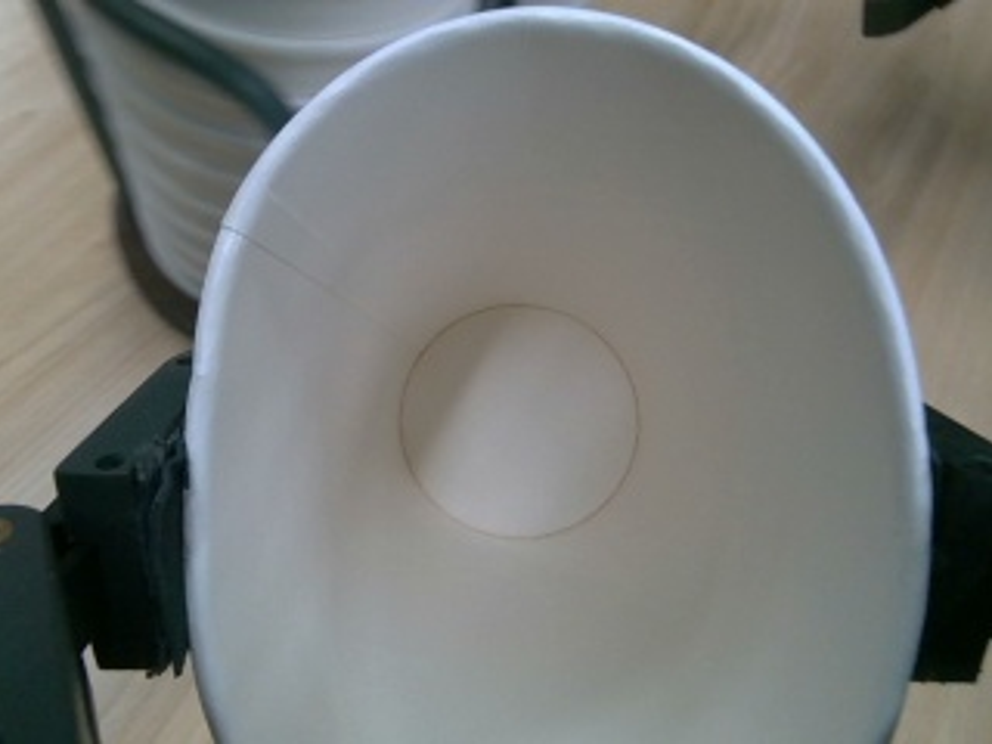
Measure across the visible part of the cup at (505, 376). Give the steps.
Actual span ≈ 7.5 cm
Edges: (193, 376), (912, 376)
Apparent span = 912 − 193 = 719 px
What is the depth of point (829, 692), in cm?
6.9
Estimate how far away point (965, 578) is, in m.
0.07
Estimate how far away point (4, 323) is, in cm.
21.2
